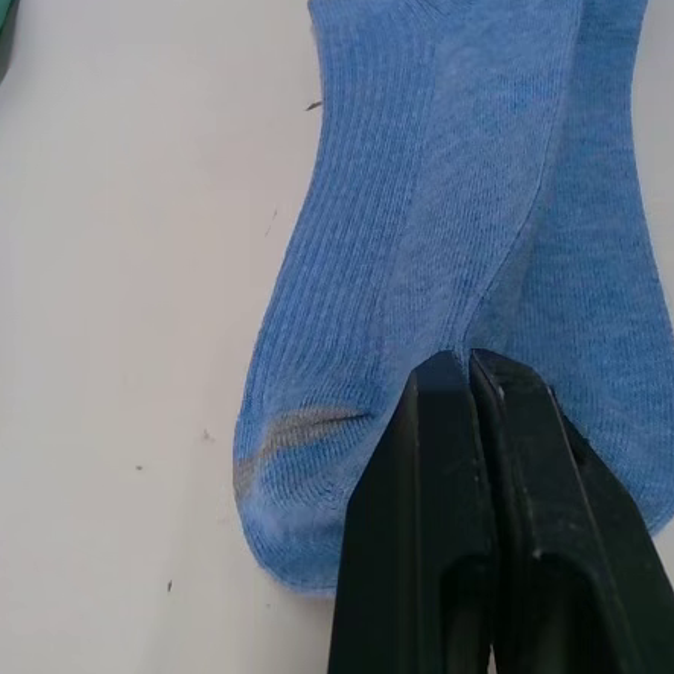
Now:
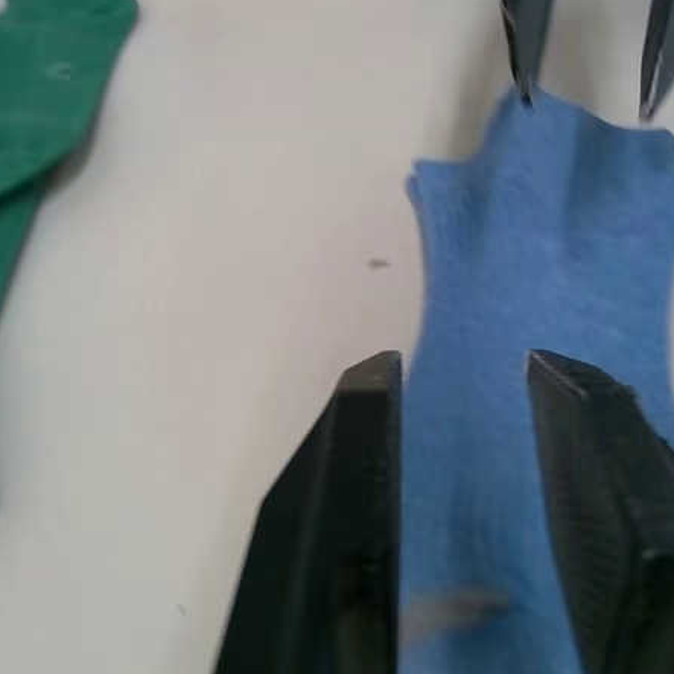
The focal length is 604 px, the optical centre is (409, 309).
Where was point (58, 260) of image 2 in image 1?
out of view
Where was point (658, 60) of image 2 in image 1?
out of view
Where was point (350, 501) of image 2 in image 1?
on the gripper
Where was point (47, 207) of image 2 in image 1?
out of view
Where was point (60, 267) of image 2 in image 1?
out of view
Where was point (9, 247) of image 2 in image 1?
out of view
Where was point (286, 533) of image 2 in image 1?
on the gripper
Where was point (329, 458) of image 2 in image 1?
on the gripper
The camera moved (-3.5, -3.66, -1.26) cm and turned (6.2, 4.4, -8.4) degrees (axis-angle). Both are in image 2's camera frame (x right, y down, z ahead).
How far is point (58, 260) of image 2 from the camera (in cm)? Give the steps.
In image 1: out of view, so can't triangulate
Depth ≈ 23.3 cm
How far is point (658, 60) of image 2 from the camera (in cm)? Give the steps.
In image 1: out of view, so can't triangulate
Depth ≈ 17.0 cm
